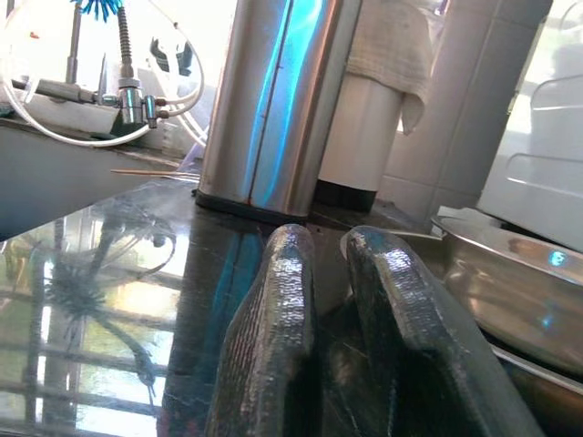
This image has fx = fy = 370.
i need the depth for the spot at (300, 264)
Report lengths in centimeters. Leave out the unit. 7
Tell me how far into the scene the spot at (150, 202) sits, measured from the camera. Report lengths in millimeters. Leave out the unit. 320
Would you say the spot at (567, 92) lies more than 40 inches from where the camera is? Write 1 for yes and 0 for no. 0
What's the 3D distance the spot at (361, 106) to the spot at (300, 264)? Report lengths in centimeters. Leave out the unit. 43
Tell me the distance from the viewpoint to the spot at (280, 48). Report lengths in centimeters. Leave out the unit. 31
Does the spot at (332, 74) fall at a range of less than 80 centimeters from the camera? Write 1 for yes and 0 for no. 1
